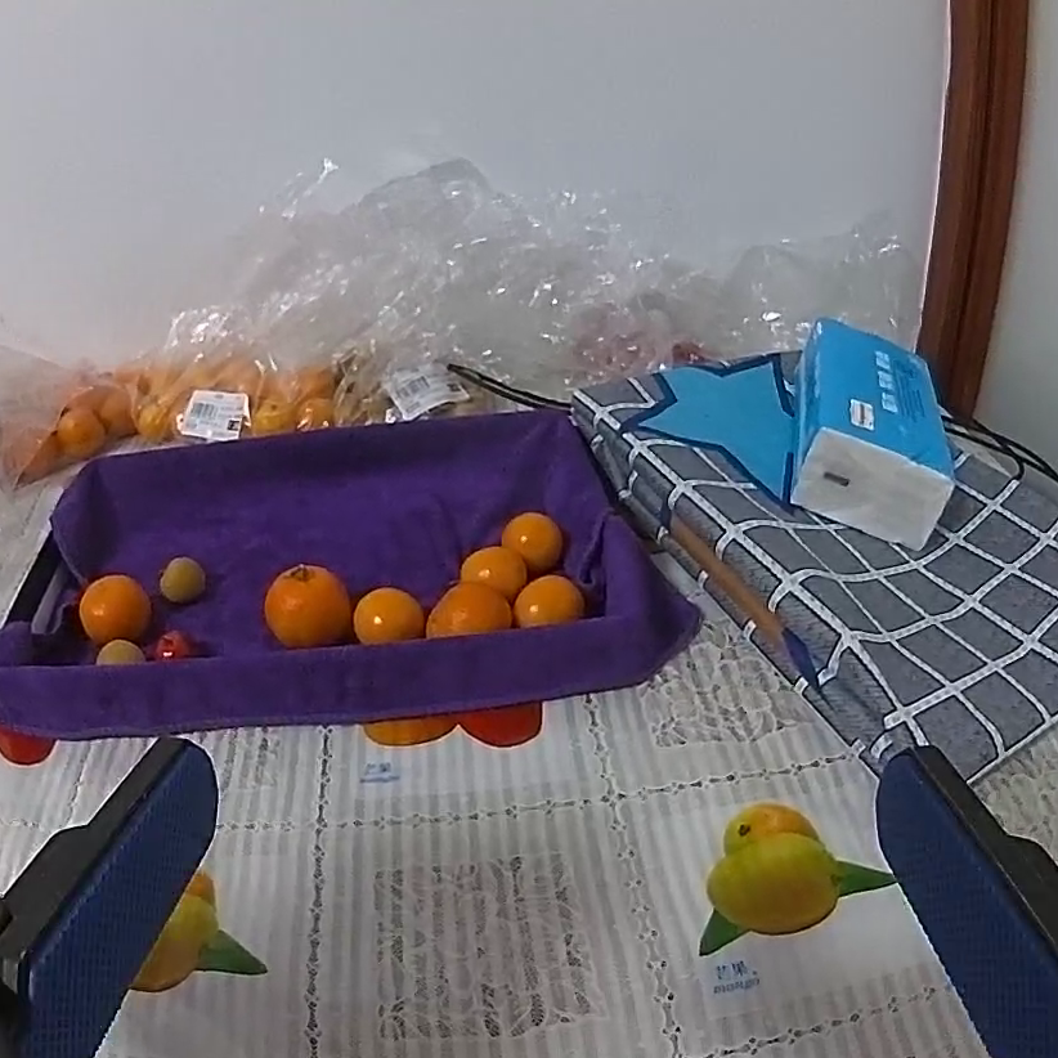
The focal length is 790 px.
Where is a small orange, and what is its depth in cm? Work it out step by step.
Pixel: (471, 608)
Endpoints: (432, 612), (510, 603)
Span in the image = sqrt((510 - 432)^2 + (612 - 603)^2) = 79 px
True span ≈ 3.7 cm
Depth = focal length * true span / span in the image = 790 * 3.7 / 79 = 37.0 cm
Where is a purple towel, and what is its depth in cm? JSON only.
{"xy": [379, 502], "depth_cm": 49.0}
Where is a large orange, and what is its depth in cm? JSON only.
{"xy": [308, 608], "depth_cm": 37.0}
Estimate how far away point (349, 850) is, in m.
0.30
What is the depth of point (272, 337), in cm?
58.7
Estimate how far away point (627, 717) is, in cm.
35.5
